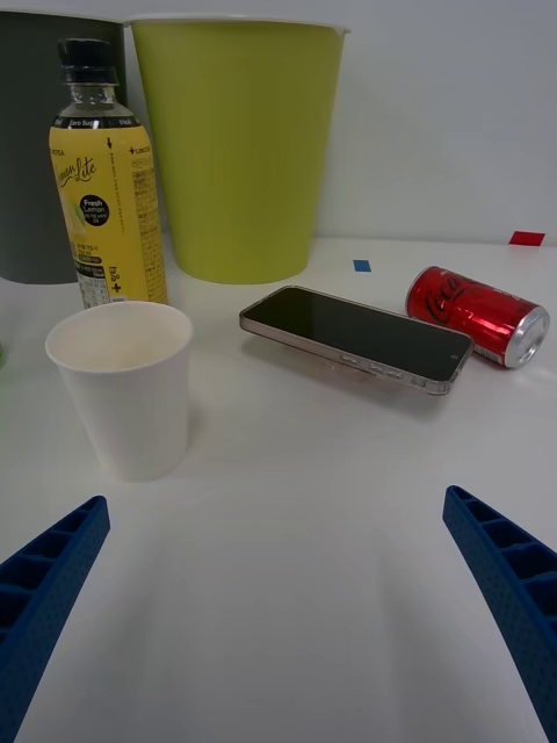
Would it be a mistake to describe the yellow bottle at (x=103, y=168) as being to the right of the red can at (x=504, y=329) in this photo?
yes
If only the right half of the picture were kept, would the white paper cup at (x=128, y=380) be cropped out?
yes
Would the horizontal pixel coordinate of the centre be smaller than that of the red can at (x=504, y=329)?
yes
